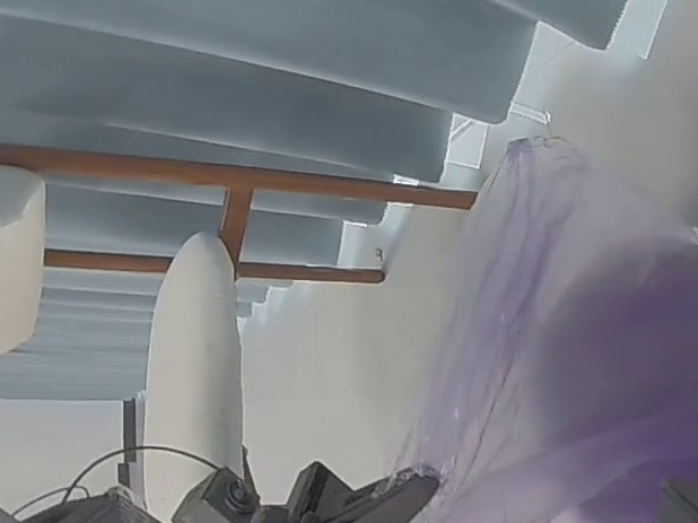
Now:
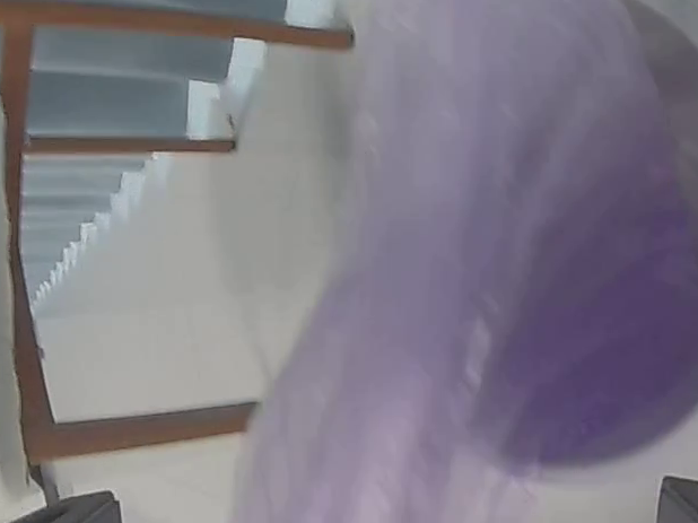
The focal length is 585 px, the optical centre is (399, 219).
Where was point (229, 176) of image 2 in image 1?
[375, 301]
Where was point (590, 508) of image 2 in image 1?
out of view
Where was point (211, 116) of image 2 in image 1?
[361, 250]
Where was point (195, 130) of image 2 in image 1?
[346, 261]
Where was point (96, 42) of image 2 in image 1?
[276, 186]
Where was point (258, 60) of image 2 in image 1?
[409, 206]
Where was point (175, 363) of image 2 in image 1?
[304, 461]
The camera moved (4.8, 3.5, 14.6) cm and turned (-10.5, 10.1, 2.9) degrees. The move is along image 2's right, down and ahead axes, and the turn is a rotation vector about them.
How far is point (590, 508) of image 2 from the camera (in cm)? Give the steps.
In image 1: out of view, so can't triangulate
Estimated depth ≈ 49.5 cm
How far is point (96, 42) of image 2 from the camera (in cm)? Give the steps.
In image 1: (276, 186)
Lens distortion: too large to triangulate
Estimated depth ≈ 74.7 cm
